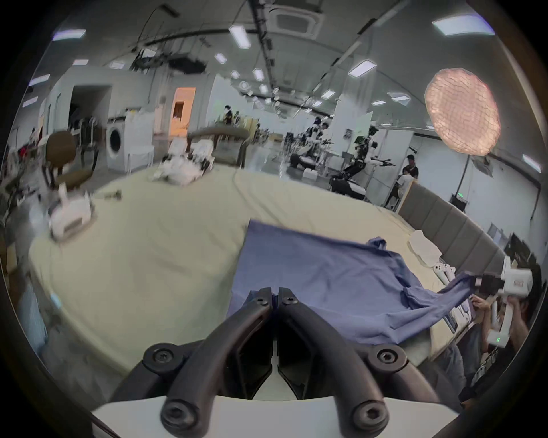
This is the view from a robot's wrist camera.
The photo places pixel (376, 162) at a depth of 2.4m.
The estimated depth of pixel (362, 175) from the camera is 3.7m.
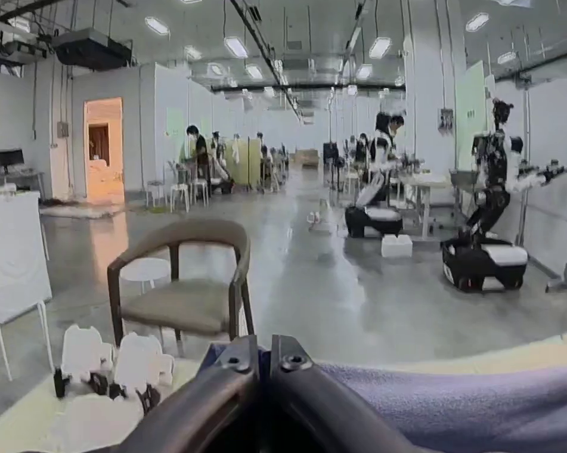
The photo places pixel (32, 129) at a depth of 5.9m.
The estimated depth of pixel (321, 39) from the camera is 7.5m.
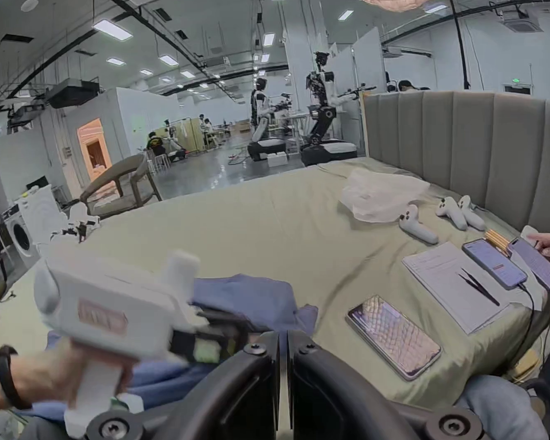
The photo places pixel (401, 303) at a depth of 0.3m.
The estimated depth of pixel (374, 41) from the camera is 2.1m.
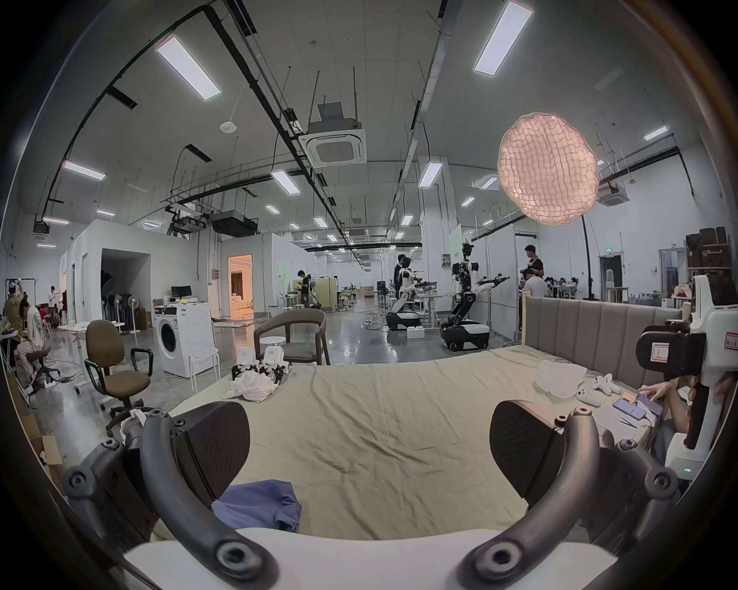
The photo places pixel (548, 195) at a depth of 1.1m.
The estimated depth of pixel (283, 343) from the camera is 2.0m.
